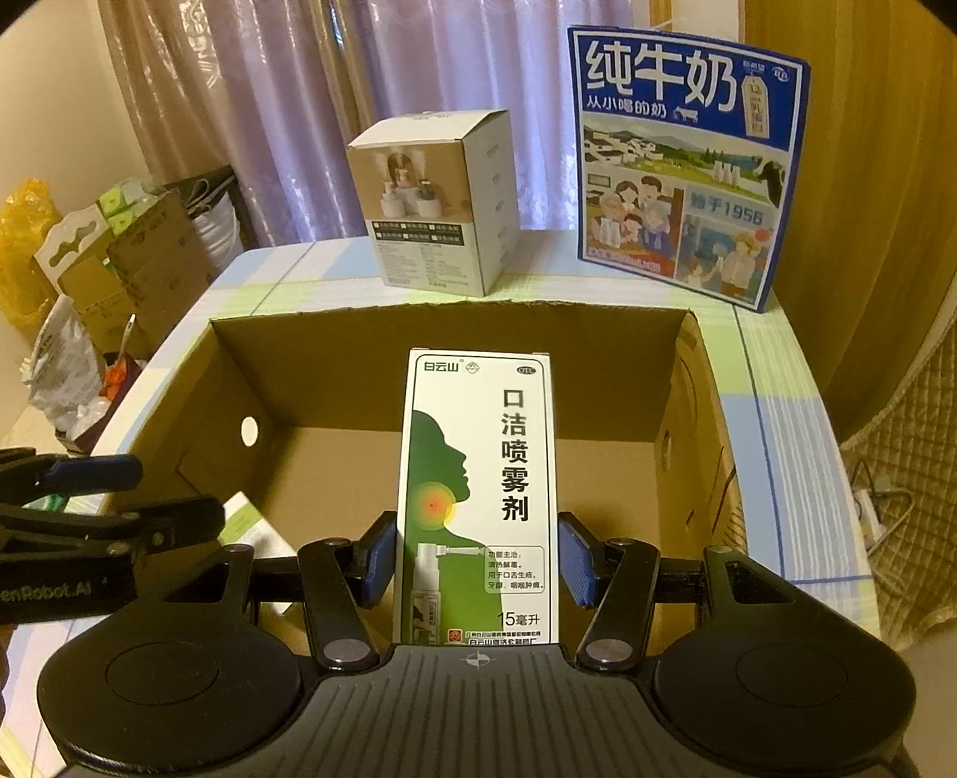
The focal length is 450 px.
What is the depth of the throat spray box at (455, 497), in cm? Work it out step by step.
Physical size ≈ 4.5 cm
Opposite edges: (398, 496), (556, 501)
Size in the image = sqrt((556 - 398)^2 + (501 - 496)^2) = 158 px
Distance = focal length * physical size / size in the image = 450 * 4.5 / 158 = 12.8 cm
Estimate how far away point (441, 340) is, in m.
0.263
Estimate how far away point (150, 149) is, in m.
1.108
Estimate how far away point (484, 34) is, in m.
0.695
